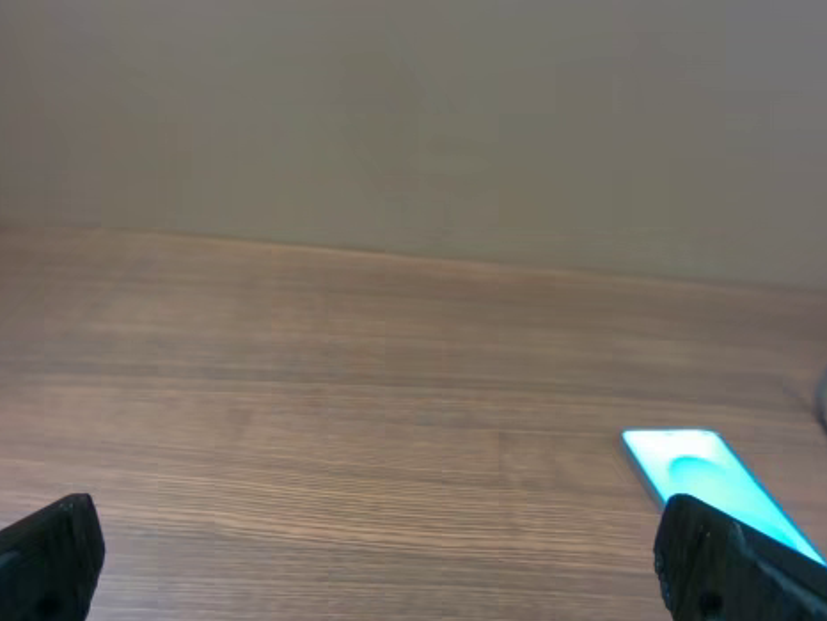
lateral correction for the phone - right
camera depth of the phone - 364 millimeters
